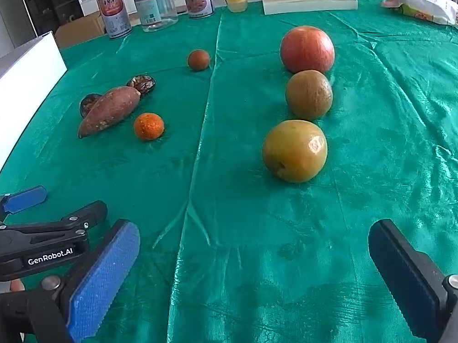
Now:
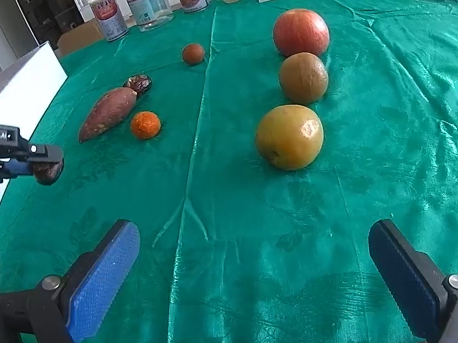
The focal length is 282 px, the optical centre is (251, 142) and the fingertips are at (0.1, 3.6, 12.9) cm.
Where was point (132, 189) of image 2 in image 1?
[133, 189]
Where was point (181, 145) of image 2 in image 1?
[184, 149]
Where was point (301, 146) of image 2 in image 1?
[307, 160]
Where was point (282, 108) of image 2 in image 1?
[290, 123]
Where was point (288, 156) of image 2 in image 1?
[294, 169]
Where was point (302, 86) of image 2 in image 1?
[308, 103]
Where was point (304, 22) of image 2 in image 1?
[312, 40]
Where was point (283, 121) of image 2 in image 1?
[292, 135]
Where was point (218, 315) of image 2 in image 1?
[218, 319]
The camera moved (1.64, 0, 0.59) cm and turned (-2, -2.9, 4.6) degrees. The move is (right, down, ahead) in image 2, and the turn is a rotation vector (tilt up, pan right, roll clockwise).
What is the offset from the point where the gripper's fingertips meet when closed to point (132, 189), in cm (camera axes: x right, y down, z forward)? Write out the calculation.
Match in image 1: (133, 189)
Lens distortion: large, but it mostly cancels out here
With the camera's turn undone = (133, 189) rotated by (2, 2.9, -4.6) degrees = (154, 187)
Parallax in x = 154 − 132 = 22 px
Pixels from centre = 154 − 251 = -97 px
Depth = (focal length × move right − pixels from centre × move ahead) / parallax = (282 × 1.64 − (-97) × 0.59) / 22 = (462.48 − (-57.23)) / 22 = 519.71 / 22 = 23.6 cm
Right of the camera ≈ -10.7 cm
Down from the camera ≈ 4.2 cm
Offset = (right, down, depth) − fingertips = (-10.7, 4.2, 23.6) − (0.1, 3.6, 12.9) = (-10.8, 0.6, 10.7) cm
Would the fingertips close on that exact spot? no
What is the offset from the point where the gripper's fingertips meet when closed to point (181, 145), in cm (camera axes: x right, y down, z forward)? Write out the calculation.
Match in image 1: (184, 149)
Lens distortion: small
With the camera's turn undone = (184, 149) rotated by (2, 2.9, -4.6) degrees = (199, 144)
Parallax in x = 199 − 181 = 18 px
Pixels from centre = 199 − 251 = -52 px
Depth = (focal length × move right − pixels from centre × move ahead) / parallax = (282 × 1.64 − (-52) × 0.59) / 18 = (462.48 − (-30.68)) / 18 = 493.16 / 18 = 27.4 cm
Right of the camera ≈ -7.0 cm
Down from the camera ≈ 0.3 cm
Offset = (right, down, depth) − fingertips = (-7.0, 0.3, 27.4) − (0.1, 3.6, 12.9) = (-7.1, -3.3, 14.5) cm
Would the fingertips close on that exact spot? no
